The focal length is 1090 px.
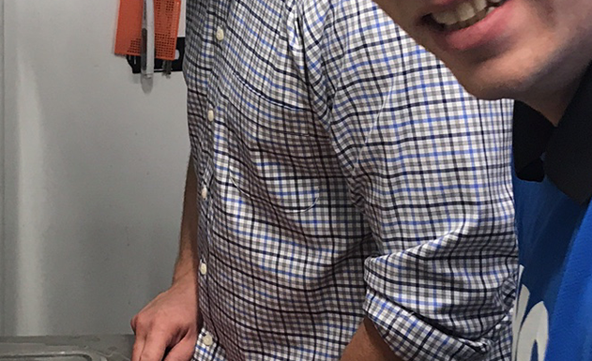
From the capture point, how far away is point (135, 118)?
2.63m

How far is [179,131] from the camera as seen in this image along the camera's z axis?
265 centimetres

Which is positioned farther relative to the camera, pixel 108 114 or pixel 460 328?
pixel 108 114

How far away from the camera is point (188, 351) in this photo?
156cm

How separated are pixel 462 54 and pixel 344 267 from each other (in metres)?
0.66

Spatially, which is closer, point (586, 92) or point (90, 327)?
point (586, 92)

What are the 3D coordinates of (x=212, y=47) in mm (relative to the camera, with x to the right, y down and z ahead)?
(-107, -171, 1393)

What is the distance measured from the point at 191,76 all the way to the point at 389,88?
46 cm

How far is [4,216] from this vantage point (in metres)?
2.62

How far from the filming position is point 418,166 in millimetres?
1089

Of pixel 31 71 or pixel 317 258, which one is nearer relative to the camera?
pixel 317 258

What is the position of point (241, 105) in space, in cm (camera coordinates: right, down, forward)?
(-6, -9, 125)

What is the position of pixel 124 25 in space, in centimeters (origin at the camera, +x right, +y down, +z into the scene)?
(-40, -36, 253)

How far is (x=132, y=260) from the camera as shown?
8.99ft

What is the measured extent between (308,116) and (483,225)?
0.22 meters

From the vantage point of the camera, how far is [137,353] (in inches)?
60.9

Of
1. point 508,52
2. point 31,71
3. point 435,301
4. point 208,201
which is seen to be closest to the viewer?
point 508,52

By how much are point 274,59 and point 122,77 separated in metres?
1.45

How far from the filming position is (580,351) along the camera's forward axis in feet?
2.13

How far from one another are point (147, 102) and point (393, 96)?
1613 mm

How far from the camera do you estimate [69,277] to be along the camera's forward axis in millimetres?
2718

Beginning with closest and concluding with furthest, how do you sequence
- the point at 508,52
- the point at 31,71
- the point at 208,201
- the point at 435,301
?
1. the point at 508,52
2. the point at 435,301
3. the point at 208,201
4. the point at 31,71

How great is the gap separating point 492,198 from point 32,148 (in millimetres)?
1700
